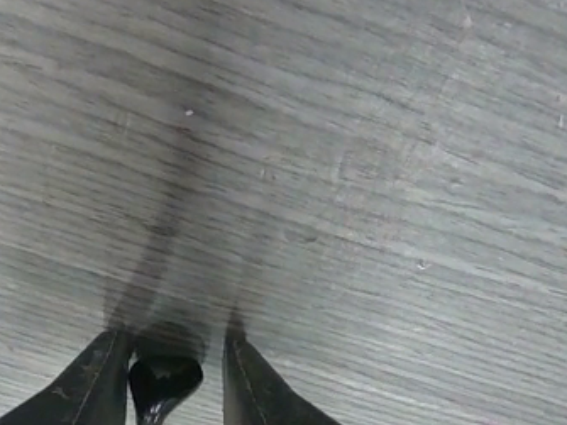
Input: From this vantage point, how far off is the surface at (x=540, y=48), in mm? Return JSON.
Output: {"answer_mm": 123}
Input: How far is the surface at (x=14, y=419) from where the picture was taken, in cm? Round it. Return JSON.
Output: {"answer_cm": 9}
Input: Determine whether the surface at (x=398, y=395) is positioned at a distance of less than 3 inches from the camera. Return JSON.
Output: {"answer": false}
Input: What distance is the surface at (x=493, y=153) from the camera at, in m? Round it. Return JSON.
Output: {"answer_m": 0.13}
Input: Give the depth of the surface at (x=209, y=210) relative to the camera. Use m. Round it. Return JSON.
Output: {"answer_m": 0.13}
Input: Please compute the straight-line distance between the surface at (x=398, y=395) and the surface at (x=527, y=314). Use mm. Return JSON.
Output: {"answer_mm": 34}
